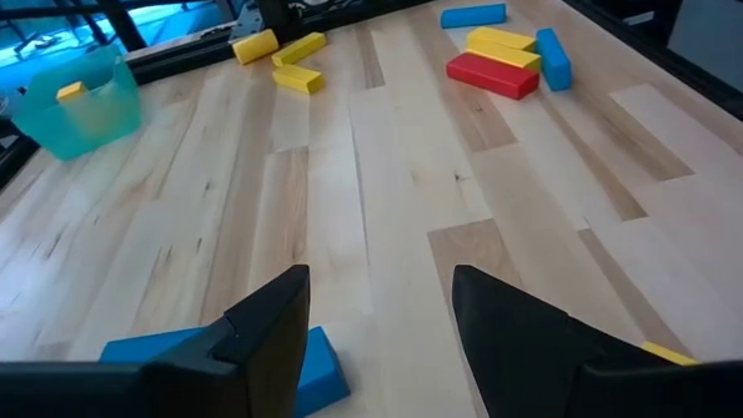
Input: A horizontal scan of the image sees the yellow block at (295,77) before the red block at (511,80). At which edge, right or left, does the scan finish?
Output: Right
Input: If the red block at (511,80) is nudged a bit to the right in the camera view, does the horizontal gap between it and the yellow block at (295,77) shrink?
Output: No
